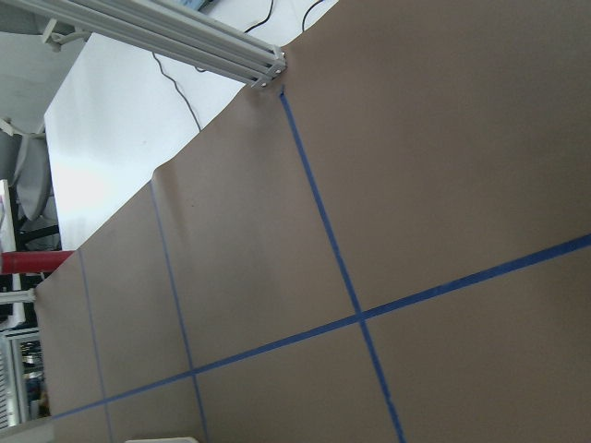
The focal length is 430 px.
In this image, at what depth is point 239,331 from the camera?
27.51 inches

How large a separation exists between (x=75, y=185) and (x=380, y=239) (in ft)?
4.051

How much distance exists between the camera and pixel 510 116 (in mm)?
427

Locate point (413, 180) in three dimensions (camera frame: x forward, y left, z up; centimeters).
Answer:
(49.6, -13.6, 4.6)

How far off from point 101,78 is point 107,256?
604 mm

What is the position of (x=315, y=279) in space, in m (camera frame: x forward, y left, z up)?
(0.593, -0.026, -0.082)

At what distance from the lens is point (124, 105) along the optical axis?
120.0 cm

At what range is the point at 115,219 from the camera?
1001 millimetres

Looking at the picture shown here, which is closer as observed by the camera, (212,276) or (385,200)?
(385,200)

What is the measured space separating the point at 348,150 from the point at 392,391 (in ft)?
0.996

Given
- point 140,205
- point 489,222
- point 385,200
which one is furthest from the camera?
point 140,205

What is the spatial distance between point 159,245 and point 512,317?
66.8 centimetres

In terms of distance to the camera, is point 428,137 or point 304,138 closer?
point 428,137

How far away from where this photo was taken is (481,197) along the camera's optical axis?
44.4 centimetres

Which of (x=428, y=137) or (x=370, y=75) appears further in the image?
(x=370, y=75)

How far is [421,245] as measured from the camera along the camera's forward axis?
488 millimetres

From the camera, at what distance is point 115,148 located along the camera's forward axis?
4.037ft

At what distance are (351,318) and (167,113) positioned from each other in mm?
741

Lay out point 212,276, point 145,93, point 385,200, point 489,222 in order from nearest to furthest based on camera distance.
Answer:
1. point 489,222
2. point 385,200
3. point 212,276
4. point 145,93

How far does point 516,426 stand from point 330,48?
0.496 meters

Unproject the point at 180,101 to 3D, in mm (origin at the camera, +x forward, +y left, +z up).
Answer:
(1011, 275, 280)

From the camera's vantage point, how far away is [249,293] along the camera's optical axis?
684 mm

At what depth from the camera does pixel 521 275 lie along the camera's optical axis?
418mm
